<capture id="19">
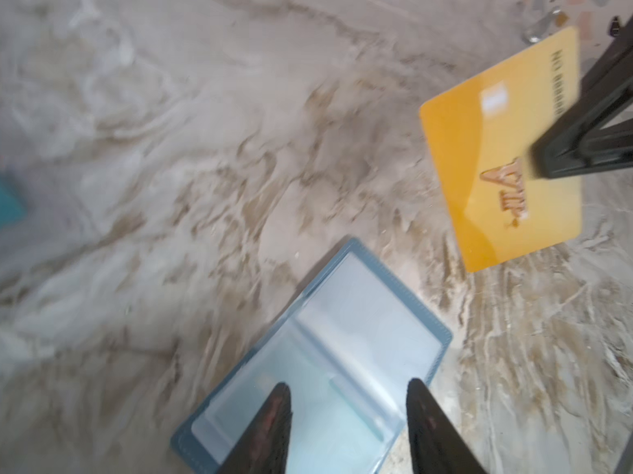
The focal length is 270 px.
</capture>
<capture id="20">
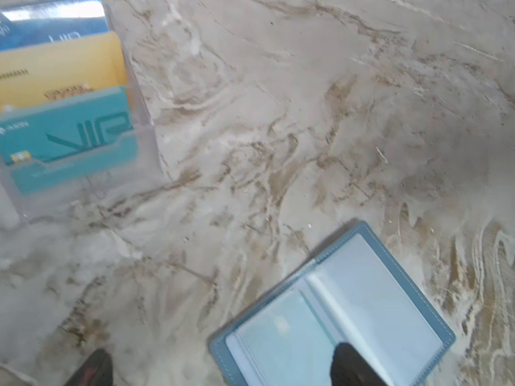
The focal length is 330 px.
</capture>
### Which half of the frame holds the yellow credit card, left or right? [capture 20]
Left

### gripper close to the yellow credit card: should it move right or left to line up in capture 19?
Right

